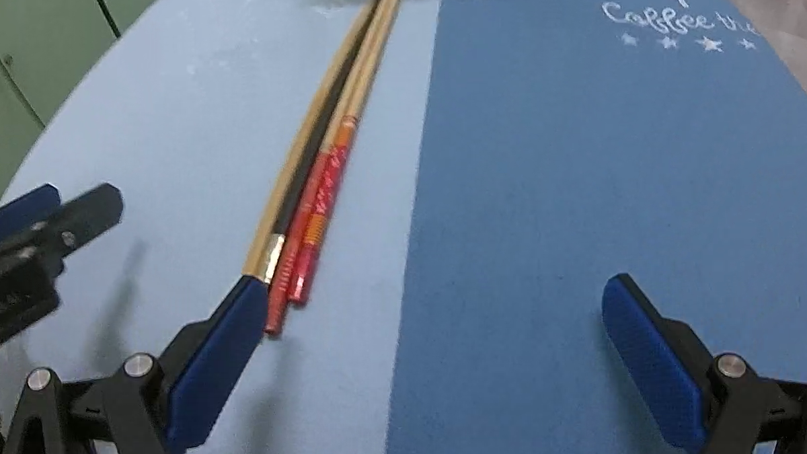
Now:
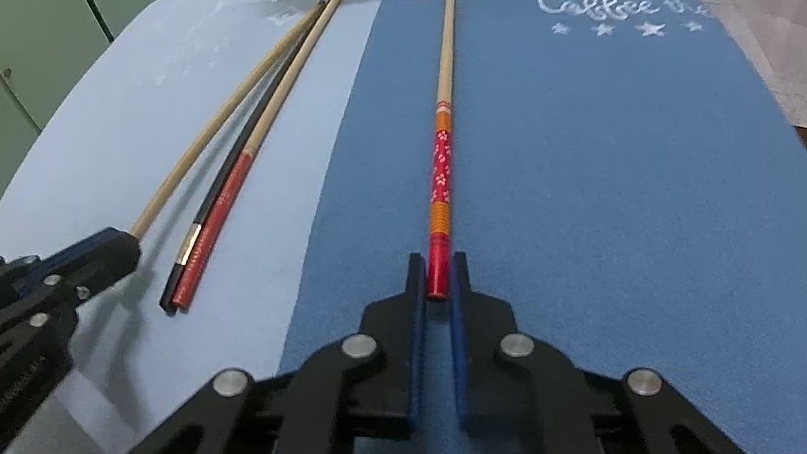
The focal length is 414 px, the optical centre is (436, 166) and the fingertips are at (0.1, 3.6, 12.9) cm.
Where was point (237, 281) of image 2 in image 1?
[336, 300]
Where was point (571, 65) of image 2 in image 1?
[641, 78]
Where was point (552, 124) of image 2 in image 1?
[638, 134]
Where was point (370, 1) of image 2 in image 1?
out of view
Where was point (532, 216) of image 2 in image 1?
[629, 227]
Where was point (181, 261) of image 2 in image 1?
[264, 277]
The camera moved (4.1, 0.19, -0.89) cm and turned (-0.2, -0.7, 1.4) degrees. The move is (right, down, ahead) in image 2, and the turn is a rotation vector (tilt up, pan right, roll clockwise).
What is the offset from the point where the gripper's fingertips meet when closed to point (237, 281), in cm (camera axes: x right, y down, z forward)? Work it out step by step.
Same point in image 1: (336, 300)
Lens distortion: too large to triangulate
Estimated depth ≈ 14.3 cm
Right of the camera ≈ -7.7 cm
Down from the camera ≈ 4.5 cm
Offset = (right, down, depth) - fingertips = (-7.7, 4.5, 14.3) - (0.1, 3.6, 12.9) = (-7.8, 0.9, 1.4) cm
Is that point where the fingertips would close? no
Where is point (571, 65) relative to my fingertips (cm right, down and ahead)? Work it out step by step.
Same point in image 1: (641, 78)
Lens distortion: too large to triangulate
Estimated depth ≈ 19.6 cm
Right of the camera ≈ 6.8 cm
Down from the camera ≈ -5.1 cm
Offset = (right, down, depth) - fingertips = (6.8, -5.1, 19.6) - (0.1, 3.6, 12.9) = (6.7, -8.7, 6.7) cm
Is that point where the fingertips would close? no
